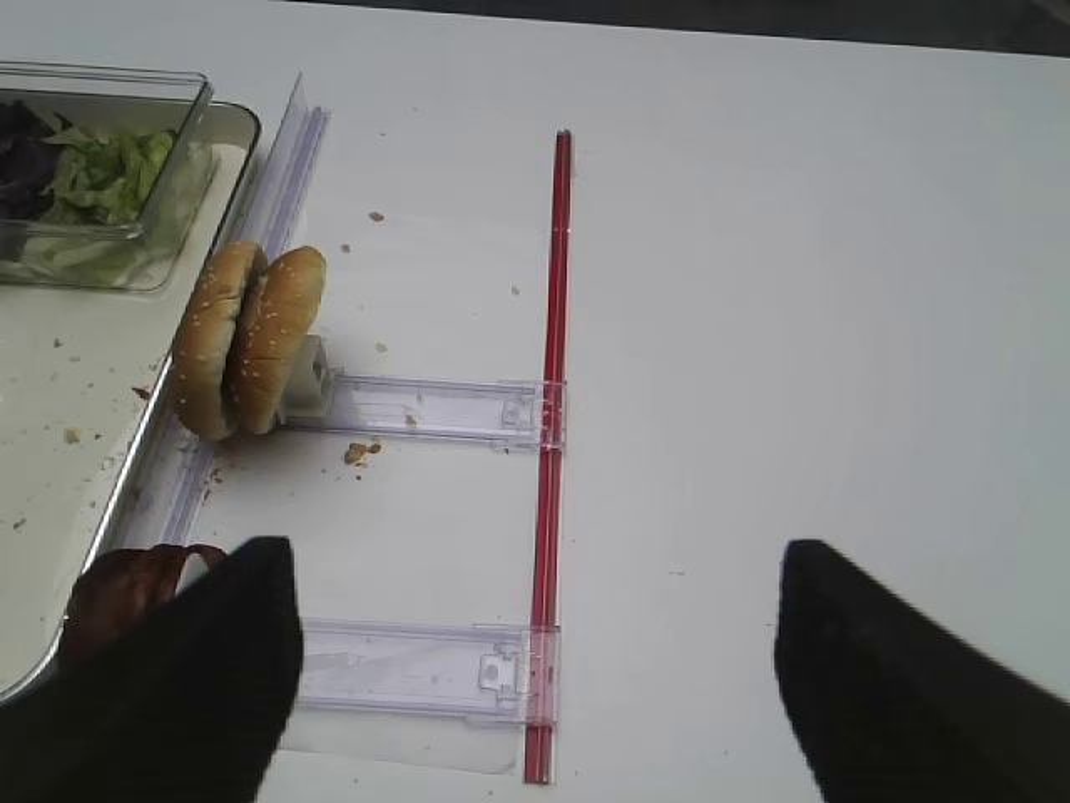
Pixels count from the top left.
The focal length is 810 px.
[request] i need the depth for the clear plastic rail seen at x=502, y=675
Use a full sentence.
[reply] From where the picture was taken, the clear plastic rail seen at x=502, y=675 is about 33cm away.
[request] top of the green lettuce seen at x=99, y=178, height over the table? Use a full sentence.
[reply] Measured up from the table, the highest point of the green lettuce seen at x=99, y=178 is at 3cm.
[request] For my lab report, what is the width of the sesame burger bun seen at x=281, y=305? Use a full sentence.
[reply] The breadth of the sesame burger bun seen at x=281, y=305 is about 3cm.
